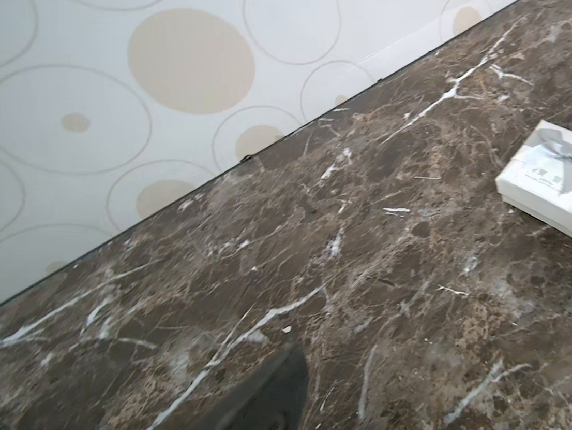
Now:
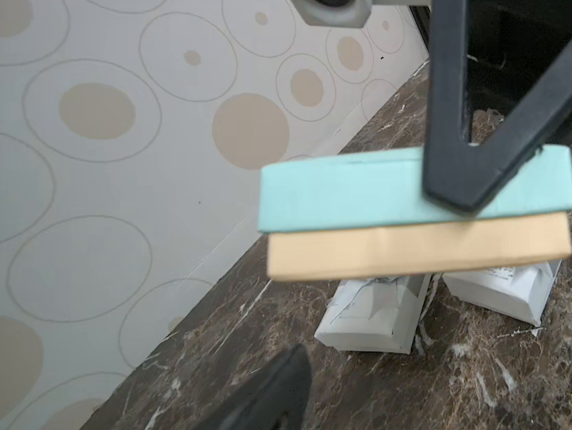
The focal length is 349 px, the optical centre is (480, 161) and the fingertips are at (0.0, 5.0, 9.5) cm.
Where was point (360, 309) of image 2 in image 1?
[552, 179]
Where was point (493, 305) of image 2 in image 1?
out of view
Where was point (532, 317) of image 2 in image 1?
out of view
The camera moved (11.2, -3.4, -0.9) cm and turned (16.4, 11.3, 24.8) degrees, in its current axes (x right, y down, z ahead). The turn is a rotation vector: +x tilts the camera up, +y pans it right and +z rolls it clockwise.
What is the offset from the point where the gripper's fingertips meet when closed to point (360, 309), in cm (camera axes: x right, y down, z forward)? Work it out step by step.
Match in image 1: (552, 179)
Lens distortion: small
Without the rotation = (552, 179) rotated by (-16.4, -11.3, -24.8) degrees = (508, 260)
Shift in x = 508 - 360 = 148 px
Pixels from centre = 508 - 480 = 28 px
Depth = (focal length · move right - pixels from centre · move ahead) / shift = (349 · 11.2 - 28 · (-0.9)) / 148 = (3908.8 - (-25.2)) / 148 = 3934 / 148 = 26.6 cm
Right of the camera ≈ -9.1 cm
Down from the camera ≈ 10.5 cm
Offset = (right, down, depth) - fingertips = (-9.1, 10.5, 26.6) - (0.0, 5.0, 9.5) = (-9.1, 5.5, 17.1) cm
Between the fingers? no
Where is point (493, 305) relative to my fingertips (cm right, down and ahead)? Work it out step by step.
Match in image 1: out of view, so can't triangulate
Depth by eye ≈ 26.0 cm
Right of the camera ≈ 0.9 cm
Down from the camera ≈ 10.0 cm
Offset = (right, down, depth) - fingertips = (0.9, 10.0, 26.0) - (0.0, 5.0, 9.5) = (0.9, 5.0, 16.5) cm
Between the fingers? no
